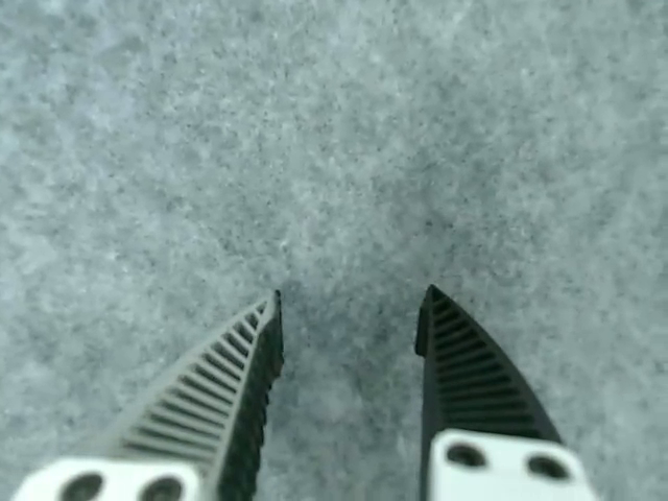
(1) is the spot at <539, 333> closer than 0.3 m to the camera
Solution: yes
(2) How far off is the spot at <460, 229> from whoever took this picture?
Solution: Somewhere near 0.142 m.
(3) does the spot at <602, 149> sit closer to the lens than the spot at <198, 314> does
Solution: no
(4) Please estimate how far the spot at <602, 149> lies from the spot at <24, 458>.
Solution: 0.189 m or so.
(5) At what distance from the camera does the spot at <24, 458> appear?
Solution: 0.122 m.
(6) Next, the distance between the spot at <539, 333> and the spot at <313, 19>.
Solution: It comes to 0.116 m.
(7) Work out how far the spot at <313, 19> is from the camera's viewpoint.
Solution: The spot at <313, 19> sits about 0.127 m away.
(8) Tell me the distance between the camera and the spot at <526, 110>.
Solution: The spot at <526, 110> sits about 0.143 m away.
